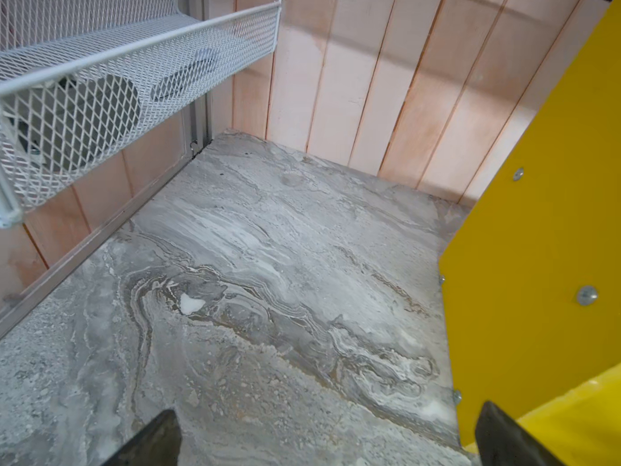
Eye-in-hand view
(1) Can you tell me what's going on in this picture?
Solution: A grey marbled surface sits in a corner against pale wooden planks, with a white mesh basket on the left and a yellow panel with metal fasteners on the right.
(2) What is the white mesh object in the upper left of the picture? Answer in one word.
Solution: Basket
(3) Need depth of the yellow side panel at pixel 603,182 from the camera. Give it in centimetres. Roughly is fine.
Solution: 16 cm
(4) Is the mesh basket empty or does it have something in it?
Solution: It has something in it, as objects can be seen through the mesh.
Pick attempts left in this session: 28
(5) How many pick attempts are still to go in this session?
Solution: 28 pick attempts
